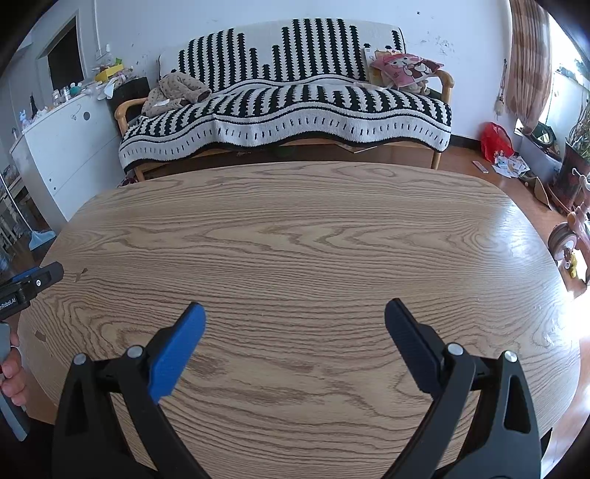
the surface at column 244, row 105 distance from viewpoint:
78 cm
measured distance the surface at column 179, row 381 to the surface at column 464, row 149:
225 cm
the surface at column 386, row 82 depth beyond the surface at column 346, row 336:
69 cm
